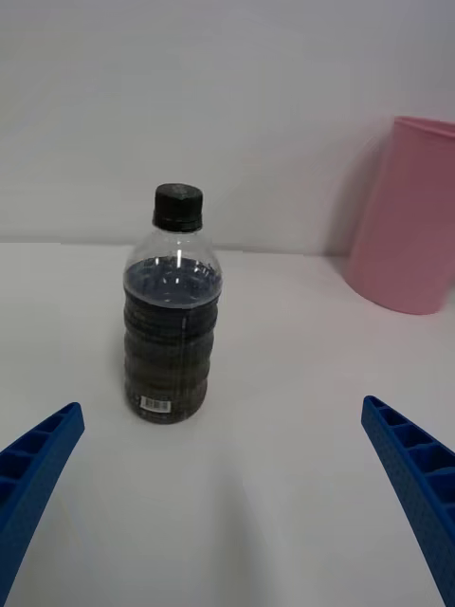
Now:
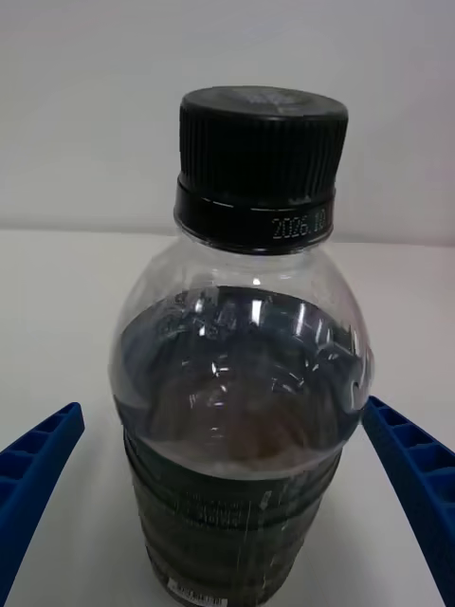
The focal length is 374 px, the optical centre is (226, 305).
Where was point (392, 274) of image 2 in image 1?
[272, 274]
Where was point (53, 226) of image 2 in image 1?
[27, 240]
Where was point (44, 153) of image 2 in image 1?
[25, 187]
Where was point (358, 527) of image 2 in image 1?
[234, 390]
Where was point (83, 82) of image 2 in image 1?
[60, 142]
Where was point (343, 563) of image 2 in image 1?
[225, 402]
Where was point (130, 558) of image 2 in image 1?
[115, 405]
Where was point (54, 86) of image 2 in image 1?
[38, 143]
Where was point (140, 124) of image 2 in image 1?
[99, 171]
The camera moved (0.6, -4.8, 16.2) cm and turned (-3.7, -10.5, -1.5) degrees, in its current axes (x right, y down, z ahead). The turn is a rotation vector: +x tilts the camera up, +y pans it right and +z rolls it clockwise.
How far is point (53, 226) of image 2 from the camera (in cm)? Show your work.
Match in image 1: (27, 240)
Lens distortion: small
Without the rotation = (27, 240) rotated by (3.7, 10.5, 1.5) degrees = (108, 217)
Shift in x = 108 − 53 = 55 px
Pixels from centre = 108 − 226 = -118 px
Depth = (focal length × move right − pixels from centre × move ahead) / shift = (374 × 0.6 − (-118) × 16.2) / 55 = (224.4 − (-1911.6)) / 55 = 2136 / 55 = 38.8 cm
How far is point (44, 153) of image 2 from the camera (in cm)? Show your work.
Match in image 1: (25, 187)
Lens distortion: small
Without the rotation = (25, 187) rotated by (3.7, 10.5, 1.5) degrees = (106, 166)
Shift in x = 106 − 44 = 62 px
Pixels from centre = 106 − 226 = -120 px
Depth = (focal length × move right − pixels from centre × move ahead) / shift = (374 × 0.6 − (-120) × 16.2) / 62 = (224.4 − (-1944)) / 62 = 2168.4 / 62 = 35.0 cm
